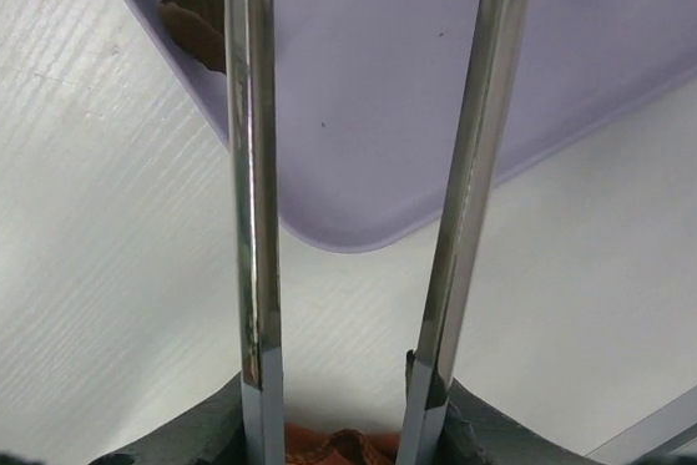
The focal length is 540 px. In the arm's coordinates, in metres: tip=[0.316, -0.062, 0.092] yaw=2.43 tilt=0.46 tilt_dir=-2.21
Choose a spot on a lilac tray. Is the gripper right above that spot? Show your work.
Lilac tray: pixel (372, 52)
Where the gripper would land: (352, 253)
Error right in the picture ≈ 0.006 m
Error up in the picture ≈ 0.077 m
Picture right, in the arm's axes = (cos(yaw), sin(yaw)) = (cos(2.43), sin(2.43)) = (-0.757, 0.653)
Picture up, in the arm's axes = (-sin(yaw), cos(yaw)) = (-0.653, -0.757)
Move = error right × picture right + error up × picture up = 0.006 × (-0.757, 0.653) + 0.077 × (-0.653, -0.757) = (-0.055, -0.054) m
Goal = tip + move = (0.316, -0.062) + (-0.055, -0.054) = (0.261, -0.116) m
Length of the move = √((-0.055)² + (-0.054)²) = 0.077 m
Lined up (within 0.02 m)? 0.077 ≥ 0.02, so no
